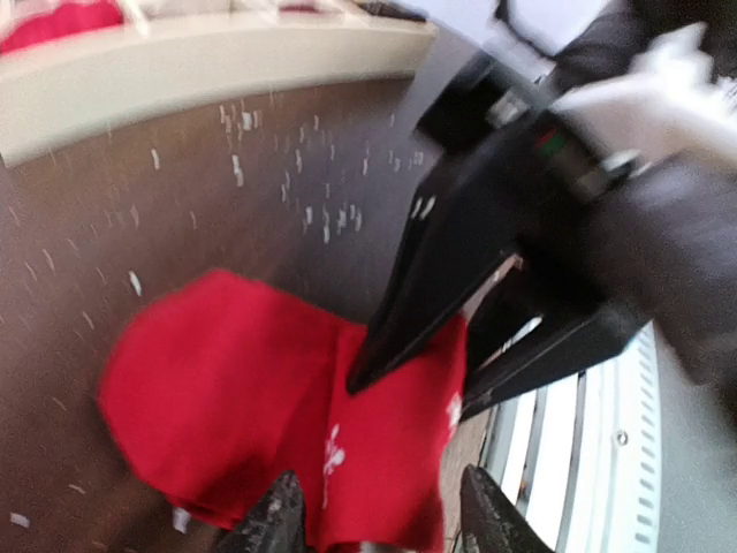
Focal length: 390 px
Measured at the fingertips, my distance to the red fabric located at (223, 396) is 5.6 cm.
